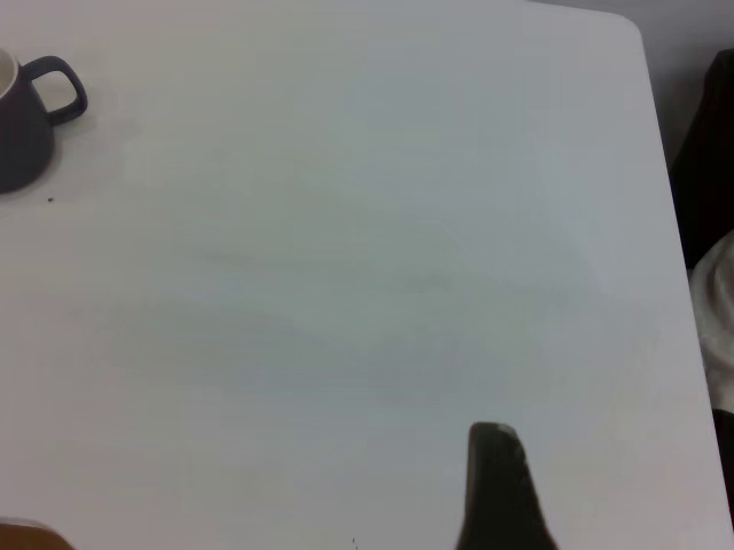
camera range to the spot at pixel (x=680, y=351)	54.2 centimetres
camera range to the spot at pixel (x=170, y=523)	44.9 centimetres
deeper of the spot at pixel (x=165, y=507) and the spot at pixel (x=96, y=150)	the spot at pixel (x=96, y=150)
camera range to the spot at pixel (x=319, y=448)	48.1 centimetres
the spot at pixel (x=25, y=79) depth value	52.1 centimetres
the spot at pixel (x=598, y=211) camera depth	60.6 centimetres
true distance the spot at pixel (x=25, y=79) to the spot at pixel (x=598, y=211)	46.9 centimetres
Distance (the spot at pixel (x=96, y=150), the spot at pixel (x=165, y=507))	31.1 centimetres
